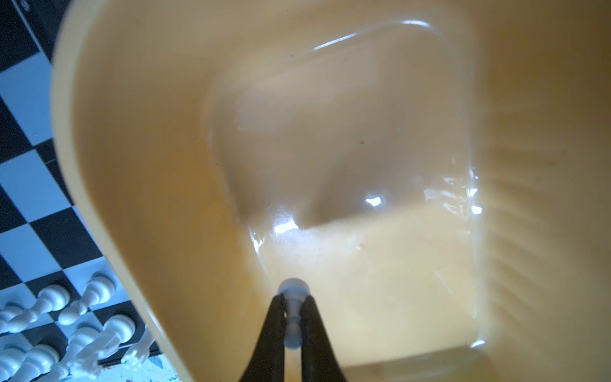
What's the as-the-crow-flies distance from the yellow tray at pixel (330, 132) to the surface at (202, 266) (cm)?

9

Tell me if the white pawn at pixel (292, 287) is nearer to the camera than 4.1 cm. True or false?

false

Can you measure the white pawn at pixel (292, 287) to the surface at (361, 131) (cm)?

8

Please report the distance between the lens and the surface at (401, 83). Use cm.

10

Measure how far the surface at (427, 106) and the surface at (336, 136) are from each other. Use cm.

5

